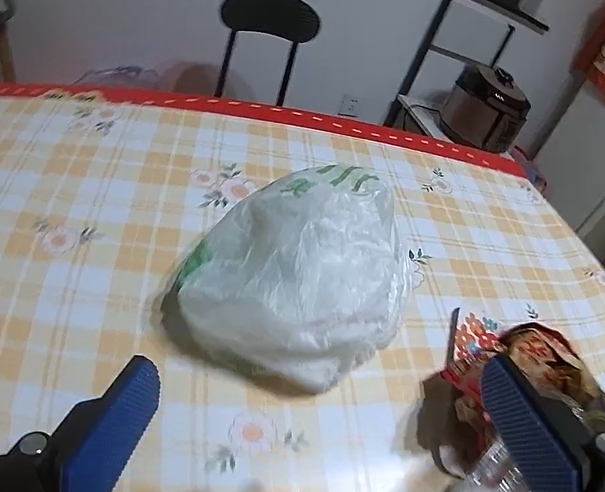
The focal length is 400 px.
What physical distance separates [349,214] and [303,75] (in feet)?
3.916

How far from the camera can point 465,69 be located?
3.913 ft

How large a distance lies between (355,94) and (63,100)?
1.189m

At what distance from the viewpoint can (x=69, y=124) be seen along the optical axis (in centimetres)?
39.5

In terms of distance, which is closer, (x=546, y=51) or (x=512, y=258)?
(x=512, y=258)

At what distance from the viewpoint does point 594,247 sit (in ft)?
5.147

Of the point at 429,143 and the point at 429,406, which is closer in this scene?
the point at 429,406

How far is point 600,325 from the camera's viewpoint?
395 millimetres

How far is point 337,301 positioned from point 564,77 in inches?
76.99

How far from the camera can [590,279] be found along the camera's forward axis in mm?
441

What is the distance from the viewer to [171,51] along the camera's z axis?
111.7cm

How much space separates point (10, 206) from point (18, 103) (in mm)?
198

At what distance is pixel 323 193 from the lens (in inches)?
10.84

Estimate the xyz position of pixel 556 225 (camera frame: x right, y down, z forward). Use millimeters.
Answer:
(375, -30, 515)

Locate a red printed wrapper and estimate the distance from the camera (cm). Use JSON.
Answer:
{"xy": [546, 351], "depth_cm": 26.7}

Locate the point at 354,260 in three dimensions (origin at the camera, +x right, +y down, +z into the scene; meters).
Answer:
(0.033, 0.009, 0.257)

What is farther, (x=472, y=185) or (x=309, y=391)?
(x=472, y=185)

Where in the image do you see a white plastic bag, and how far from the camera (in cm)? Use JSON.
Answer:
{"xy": [288, 281], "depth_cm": 24.2}

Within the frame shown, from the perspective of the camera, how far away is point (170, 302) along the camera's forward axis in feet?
0.958
